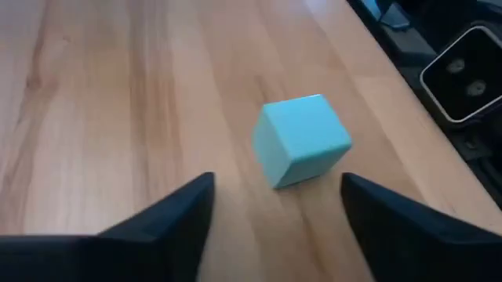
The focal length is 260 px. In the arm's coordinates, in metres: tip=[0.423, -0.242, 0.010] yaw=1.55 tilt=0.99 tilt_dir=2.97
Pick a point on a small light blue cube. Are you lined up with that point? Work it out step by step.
Small light blue cube: at (302, 139)
Spot straight below the gripper: (276, 187)
Offset right in the picture ≈ 0.005 m
Offset up in the picture ≈ 0.011 m
Picture right, in the arm's axes = (cos(yaw), sin(yaw)) = (cos(1.55), sin(1.55)) = (0.021, 1.000)
Picture up, in the arm's axes = (-sin(yaw), cos(yaw)) = (-1.000, 0.021)
Move = offset right * picture right + offset up * picture up = 0.005 * (0.021, 1.000) + 0.011 * (-1.000, 0.021) = (-0.011, 0.005) m
Target = tip + move = (0.423, -0.242) + (-0.011, 0.005) = (0.412, -0.237) m
Distance to move = sqrt((-0.011)^2 + 0.005^2) = 0.012 m
Lined up (within 0.02 m)? 0.012 < 0.02, so yes
